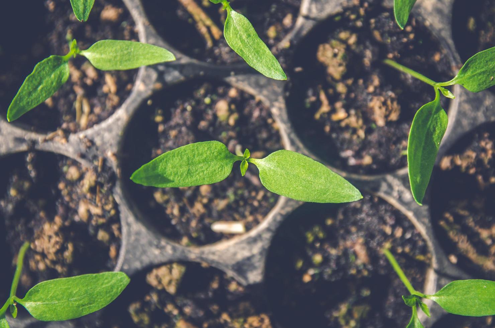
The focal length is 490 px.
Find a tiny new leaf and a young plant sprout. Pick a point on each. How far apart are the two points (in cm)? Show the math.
Tiny new leaf: at (425, 145), depth ≈ 11.3 cm
Young plant sprout: at (271, 173), depth ≈ 11.2 cm
Difference across the image ≈ 3.6 cm
Depth difference = 11.3 − 11.2 = 0.1 cm
Straight-line distance = √(difference across the image² + depth difference²) = √(3.6² + 0.1²) = 3.6 cm
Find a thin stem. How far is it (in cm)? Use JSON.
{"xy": [18, 268], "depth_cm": 13.5}
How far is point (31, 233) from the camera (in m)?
0.15
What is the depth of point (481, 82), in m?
0.12
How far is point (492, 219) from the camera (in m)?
0.15
